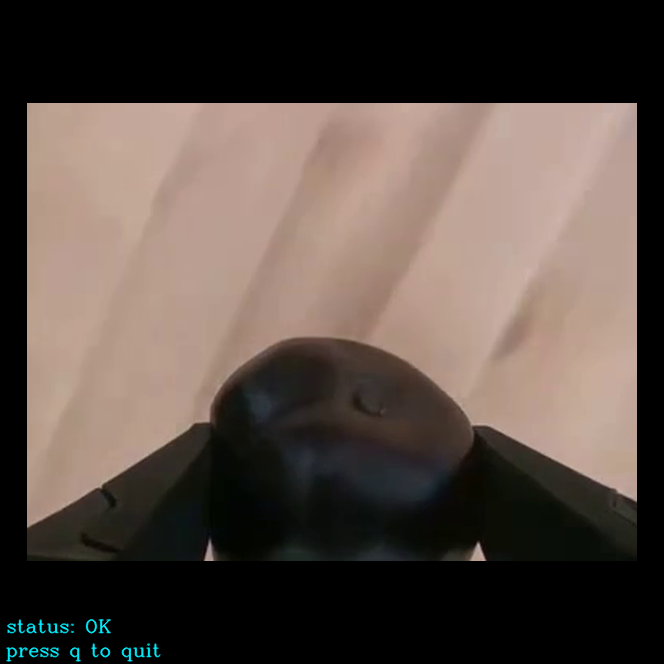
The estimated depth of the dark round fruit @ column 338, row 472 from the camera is 8.7 centimeters.
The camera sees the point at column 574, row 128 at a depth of 18.8 centimeters.
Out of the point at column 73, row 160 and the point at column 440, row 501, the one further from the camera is the point at column 73, row 160.
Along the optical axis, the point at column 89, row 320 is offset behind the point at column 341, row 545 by 10.9 centimeters.
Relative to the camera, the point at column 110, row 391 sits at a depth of 19.5 centimeters.
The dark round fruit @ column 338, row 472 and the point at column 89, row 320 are 14.4 centimeters apart.
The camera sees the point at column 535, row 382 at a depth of 19.3 centimeters.
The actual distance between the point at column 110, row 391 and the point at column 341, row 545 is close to 14.1 centimeters.
